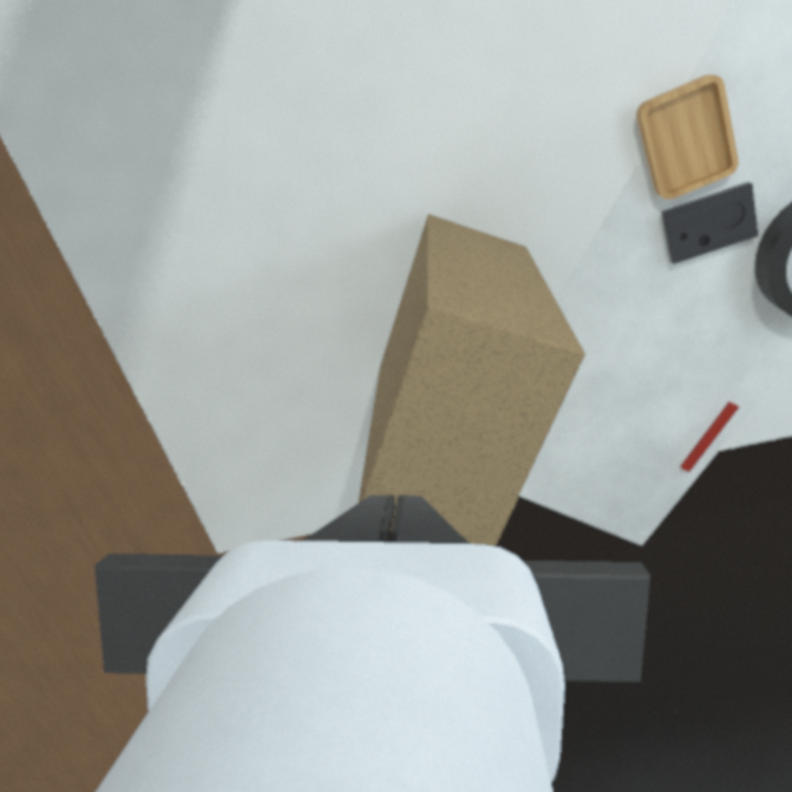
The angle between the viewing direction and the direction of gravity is 27 deg.
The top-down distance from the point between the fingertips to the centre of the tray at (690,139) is 21.0 centimeters.
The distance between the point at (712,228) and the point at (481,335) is 28.8 centimeters.
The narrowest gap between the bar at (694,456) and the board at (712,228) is 14.7 centimeters.
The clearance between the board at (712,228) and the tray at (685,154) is 1.0 centimeters.
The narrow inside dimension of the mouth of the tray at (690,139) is 5.1 centimeters.
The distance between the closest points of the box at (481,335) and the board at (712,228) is 10.8 centimeters.
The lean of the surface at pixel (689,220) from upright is 90 deg.
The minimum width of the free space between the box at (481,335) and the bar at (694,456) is 22.1 centimeters.
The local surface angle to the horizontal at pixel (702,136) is 0 deg.
